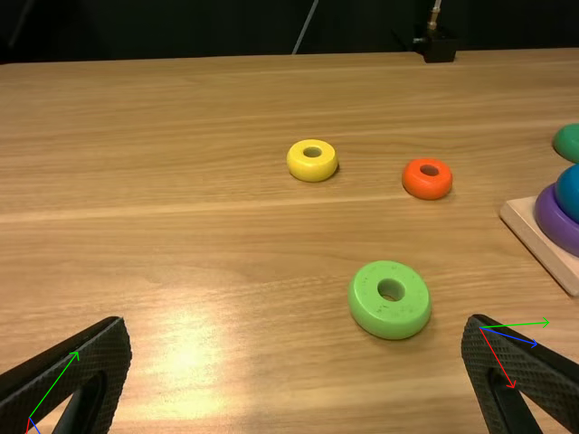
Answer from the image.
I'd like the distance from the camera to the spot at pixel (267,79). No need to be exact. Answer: 50 centimetres.
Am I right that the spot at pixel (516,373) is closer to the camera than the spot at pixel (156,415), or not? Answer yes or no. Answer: Yes.
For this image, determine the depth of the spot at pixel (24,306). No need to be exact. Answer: 24 centimetres.
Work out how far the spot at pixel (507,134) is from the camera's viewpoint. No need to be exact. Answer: 40 centimetres.
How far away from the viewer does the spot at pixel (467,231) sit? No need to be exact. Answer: 29 centimetres.
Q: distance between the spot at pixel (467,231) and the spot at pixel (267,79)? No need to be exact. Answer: 34 centimetres.
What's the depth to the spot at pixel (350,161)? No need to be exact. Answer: 36 centimetres.
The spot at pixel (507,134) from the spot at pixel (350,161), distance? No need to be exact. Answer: 19 centimetres.
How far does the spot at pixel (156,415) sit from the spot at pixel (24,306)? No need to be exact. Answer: 13 centimetres.
